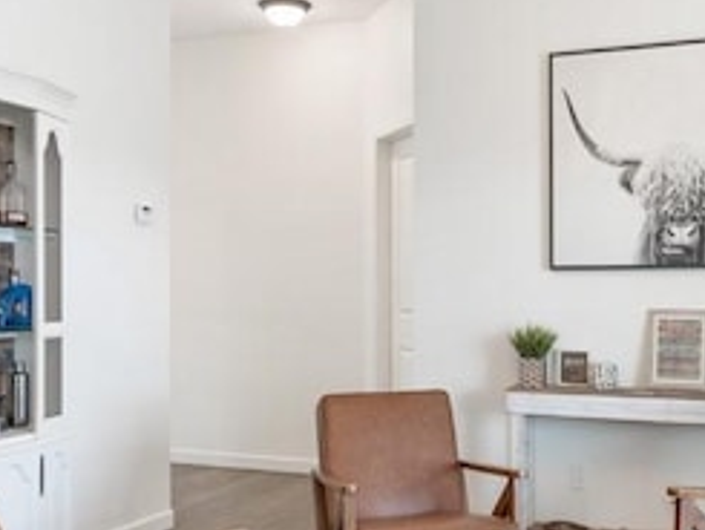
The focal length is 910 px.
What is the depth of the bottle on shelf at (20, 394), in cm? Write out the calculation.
Opposite edges: (18, 361), (18, 428)
Actual span ≈ 25.1 cm
Span in the image = 428 - 361 = 67 px
Distance = focal length · actual span / span in the image = 910 · 25.1 / 67 = 340.9 cm
